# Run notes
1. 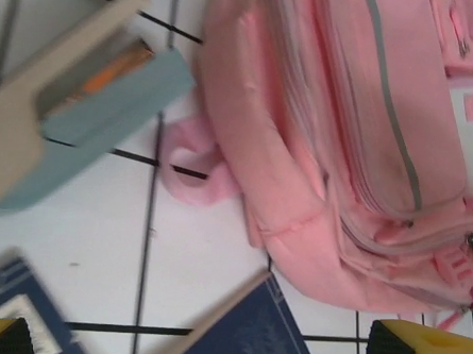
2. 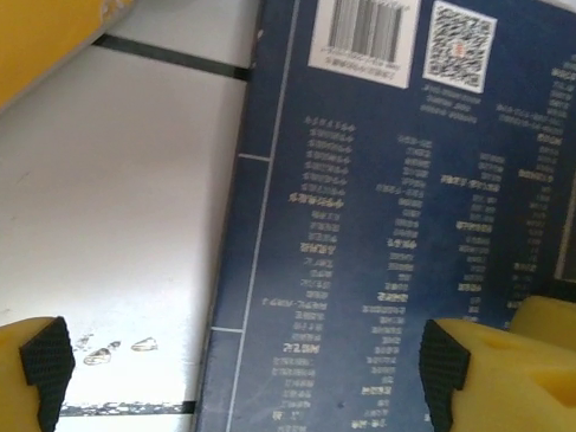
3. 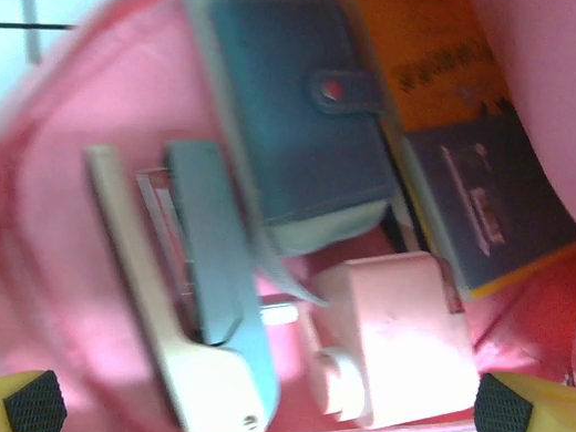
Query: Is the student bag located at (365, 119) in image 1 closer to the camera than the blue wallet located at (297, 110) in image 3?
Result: no
